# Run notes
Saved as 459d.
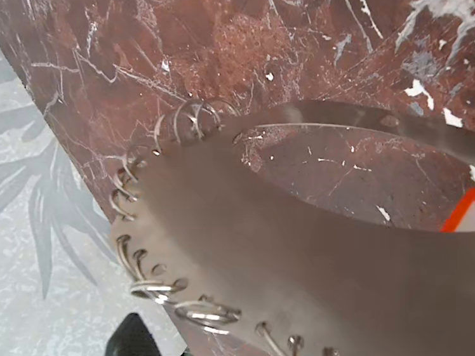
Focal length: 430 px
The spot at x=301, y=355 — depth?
Around 4.2 in.

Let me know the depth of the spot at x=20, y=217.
29.0 in.

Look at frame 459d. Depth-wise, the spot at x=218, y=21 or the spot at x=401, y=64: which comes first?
The spot at x=401, y=64 is in front.

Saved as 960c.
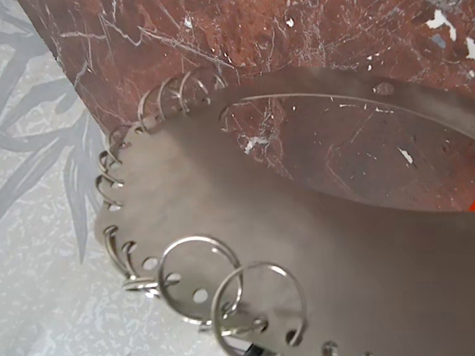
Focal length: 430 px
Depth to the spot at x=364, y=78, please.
The spot at x=364, y=78 sits about 10.0 in away.

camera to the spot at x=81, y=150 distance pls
It's roughly 30.5 in from the lens.

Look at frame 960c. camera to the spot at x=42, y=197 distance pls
Approximately 29.3 in.

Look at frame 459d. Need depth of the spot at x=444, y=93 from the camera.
I'd say 7.8 in.

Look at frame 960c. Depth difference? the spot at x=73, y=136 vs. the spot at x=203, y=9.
Looks like 16.6 in.

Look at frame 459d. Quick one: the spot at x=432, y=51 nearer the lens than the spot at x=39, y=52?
yep

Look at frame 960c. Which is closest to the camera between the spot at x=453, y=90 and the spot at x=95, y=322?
The spot at x=453, y=90 is closest.

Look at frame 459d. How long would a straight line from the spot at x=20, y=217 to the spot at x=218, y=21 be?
They're about 21.9 in apart.

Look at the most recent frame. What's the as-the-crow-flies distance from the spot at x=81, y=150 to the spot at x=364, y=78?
Somewhere around 24.2 in.

